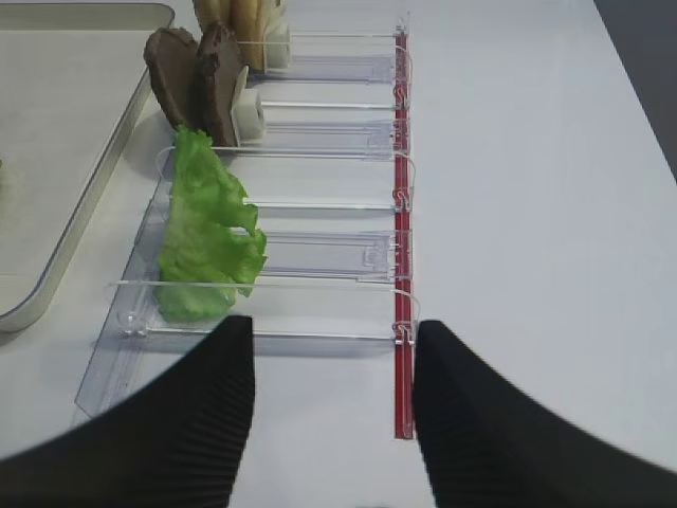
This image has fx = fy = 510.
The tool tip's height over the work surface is 0.173 metres.
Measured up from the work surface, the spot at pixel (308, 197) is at 0.000 metres.
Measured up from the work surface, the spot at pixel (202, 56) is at 0.090 metres.
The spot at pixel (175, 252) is 0.044 metres above the work surface.
